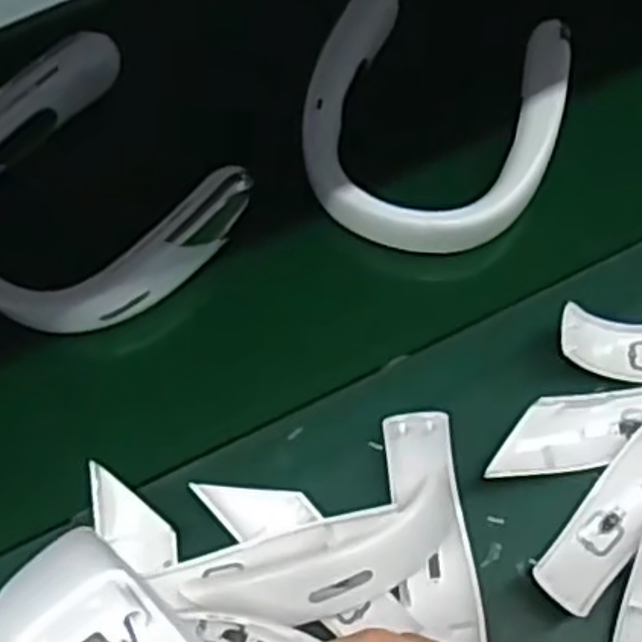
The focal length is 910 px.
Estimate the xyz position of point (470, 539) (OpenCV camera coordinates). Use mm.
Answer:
(100, 145, 592)

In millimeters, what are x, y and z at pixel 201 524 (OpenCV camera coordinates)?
(-80, 135, 596)

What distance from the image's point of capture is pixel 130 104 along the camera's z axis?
891mm

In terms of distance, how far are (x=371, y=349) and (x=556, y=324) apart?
18.8 centimetres

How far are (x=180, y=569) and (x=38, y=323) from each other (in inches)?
8.40

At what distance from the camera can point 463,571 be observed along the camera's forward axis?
579 mm

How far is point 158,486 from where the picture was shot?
61.1 centimetres

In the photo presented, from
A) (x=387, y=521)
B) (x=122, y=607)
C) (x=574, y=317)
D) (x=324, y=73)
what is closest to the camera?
(x=122, y=607)

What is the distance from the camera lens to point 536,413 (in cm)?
62.1

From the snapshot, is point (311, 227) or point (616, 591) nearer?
point (616, 591)

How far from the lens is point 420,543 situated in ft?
1.893

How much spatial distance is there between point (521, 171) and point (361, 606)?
335mm

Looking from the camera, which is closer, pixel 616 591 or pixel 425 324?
pixel 616 591

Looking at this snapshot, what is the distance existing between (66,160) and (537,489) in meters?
0.518

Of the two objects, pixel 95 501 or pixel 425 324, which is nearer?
pixel 95 501

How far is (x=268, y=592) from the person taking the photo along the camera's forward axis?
55.8 centimetres

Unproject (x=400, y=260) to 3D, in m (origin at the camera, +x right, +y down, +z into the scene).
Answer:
(0.065, -0.047, 0.755)

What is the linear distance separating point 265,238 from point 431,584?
320 mm

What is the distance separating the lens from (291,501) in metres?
0.605

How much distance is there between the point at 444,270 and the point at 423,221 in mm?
85

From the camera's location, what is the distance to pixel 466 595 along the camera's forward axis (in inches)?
22.45

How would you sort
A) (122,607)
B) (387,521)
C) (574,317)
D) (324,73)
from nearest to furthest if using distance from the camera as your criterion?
(122,607), (387,521), (574,317), (324,73)

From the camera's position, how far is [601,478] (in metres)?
0.603
